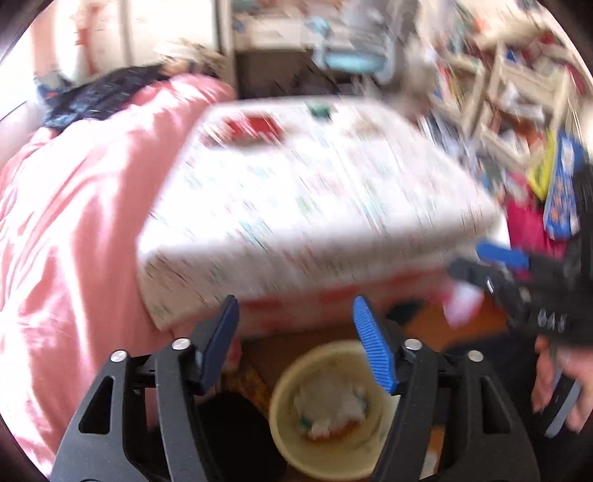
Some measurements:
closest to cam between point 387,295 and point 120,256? point 120,256
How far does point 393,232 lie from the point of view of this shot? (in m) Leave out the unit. 0.230
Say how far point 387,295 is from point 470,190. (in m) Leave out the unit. 0.233
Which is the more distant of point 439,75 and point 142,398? point 439,75
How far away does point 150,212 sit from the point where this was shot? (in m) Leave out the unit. 0.240
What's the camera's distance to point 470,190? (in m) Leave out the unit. 0.278
